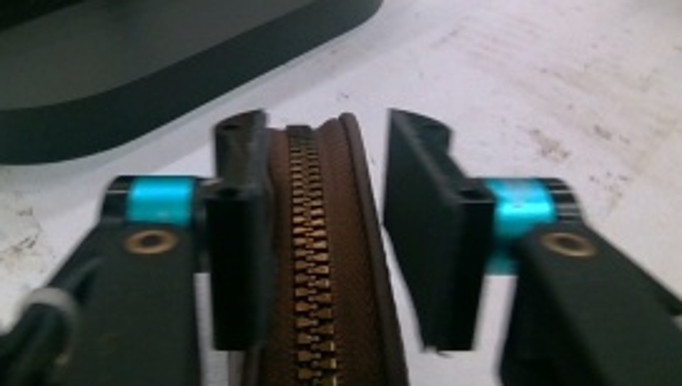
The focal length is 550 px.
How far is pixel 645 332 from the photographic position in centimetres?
6.3

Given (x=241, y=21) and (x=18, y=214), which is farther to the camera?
(x=241, y=21)

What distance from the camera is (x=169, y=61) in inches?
11.01

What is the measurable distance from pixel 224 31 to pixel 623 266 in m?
0.272

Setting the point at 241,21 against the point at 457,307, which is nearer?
the point at 457,307

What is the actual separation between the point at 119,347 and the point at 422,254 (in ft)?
0.185

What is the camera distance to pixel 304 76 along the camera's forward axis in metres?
0.281

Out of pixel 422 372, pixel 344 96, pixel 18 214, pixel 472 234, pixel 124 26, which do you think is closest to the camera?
pixel 472 234

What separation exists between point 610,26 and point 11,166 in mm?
341

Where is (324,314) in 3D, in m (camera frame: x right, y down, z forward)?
(-0.003, 0.021, 0.095)

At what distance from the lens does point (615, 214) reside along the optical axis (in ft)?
0.757

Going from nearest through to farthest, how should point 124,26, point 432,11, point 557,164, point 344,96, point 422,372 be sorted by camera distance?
point 422,372
point 557,164
point 344,96
point 124,26
point 432,11

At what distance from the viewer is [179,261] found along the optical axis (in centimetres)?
7.0

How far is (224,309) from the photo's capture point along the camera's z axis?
86 mm

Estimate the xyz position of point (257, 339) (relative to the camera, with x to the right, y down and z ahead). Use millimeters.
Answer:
(-14, 24, 89)

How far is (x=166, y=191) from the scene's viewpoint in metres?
0.086

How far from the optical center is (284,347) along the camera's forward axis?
0.091m

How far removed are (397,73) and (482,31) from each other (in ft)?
0.245

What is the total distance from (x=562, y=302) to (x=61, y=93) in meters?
0.255

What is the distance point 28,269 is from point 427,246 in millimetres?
155

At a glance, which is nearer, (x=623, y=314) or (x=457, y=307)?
(x=623, y=314)

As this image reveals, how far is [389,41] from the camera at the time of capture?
12.24 inches

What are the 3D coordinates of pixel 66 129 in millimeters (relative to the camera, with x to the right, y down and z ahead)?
(-113, -26, 213)
